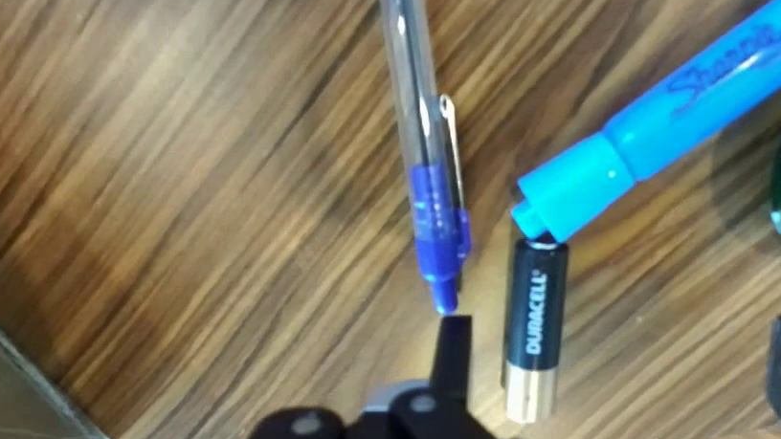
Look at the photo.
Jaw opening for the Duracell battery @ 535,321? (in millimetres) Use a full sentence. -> A grasp on the Duracell battery @ 535,321 requires a jaw opening of about 15 millimetres.
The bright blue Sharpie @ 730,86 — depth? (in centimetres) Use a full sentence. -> From where the picture was taken, the bright blue Sharpie @ 730,86 is about 16.0 centimetres away.
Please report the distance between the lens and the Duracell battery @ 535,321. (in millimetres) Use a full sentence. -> The distance between the lens and the Duracell battery @ 535,321 is 182 millimetres.
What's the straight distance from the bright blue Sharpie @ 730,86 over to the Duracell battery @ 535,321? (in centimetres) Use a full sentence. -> The segment joining the bright blue Sharpie @ 730,86 and the Duracell battery @ 535,321 has a length of 7.3 centimetres.
